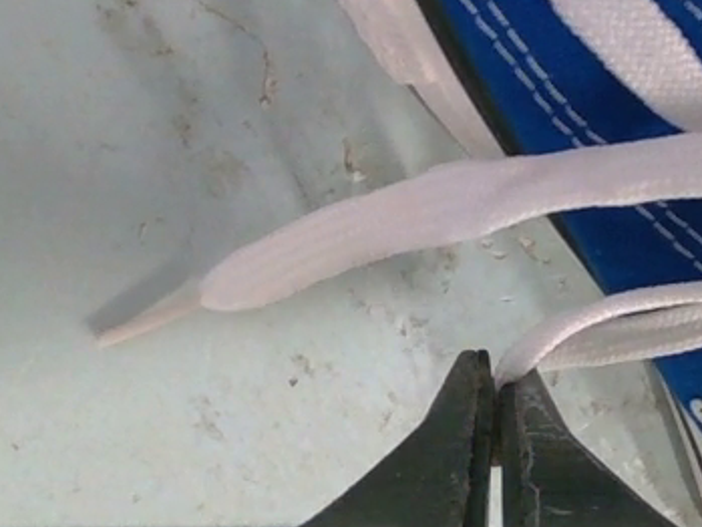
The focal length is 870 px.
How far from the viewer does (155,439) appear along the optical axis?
159mm

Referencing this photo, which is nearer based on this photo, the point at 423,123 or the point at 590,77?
the point at 590,77

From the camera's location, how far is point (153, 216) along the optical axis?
150 millimetres

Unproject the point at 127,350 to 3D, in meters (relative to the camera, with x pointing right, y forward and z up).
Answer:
(-0.036, 0.155, -0.015)

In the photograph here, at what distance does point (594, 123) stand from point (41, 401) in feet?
0.331

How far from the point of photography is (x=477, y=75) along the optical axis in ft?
0.407

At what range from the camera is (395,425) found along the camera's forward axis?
169 millimetres

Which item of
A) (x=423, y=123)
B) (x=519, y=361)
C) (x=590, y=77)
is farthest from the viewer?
(x=423, y=123)

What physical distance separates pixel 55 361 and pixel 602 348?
8.9 cm

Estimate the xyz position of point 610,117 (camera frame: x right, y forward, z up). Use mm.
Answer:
(36, 115, 20)

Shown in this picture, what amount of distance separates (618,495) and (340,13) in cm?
9.6

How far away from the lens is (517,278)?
0.167m

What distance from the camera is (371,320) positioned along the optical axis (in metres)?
0.163

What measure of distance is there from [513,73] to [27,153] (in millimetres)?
76

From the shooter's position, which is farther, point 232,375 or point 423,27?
point 232,375

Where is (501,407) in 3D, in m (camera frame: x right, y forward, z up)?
(0.021, 0.115, -0.019)

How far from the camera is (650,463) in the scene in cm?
18.6

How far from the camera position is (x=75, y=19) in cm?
14.0

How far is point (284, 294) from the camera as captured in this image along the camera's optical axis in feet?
0.506

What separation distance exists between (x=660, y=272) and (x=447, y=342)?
5.3 centimetres

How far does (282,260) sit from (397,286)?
0.024 metres

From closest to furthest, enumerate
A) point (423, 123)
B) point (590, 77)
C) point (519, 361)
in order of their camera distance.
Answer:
1. point (590, 77)
2. point (519, 361)
3. point (423, 123)

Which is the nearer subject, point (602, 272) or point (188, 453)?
point (602, 272)
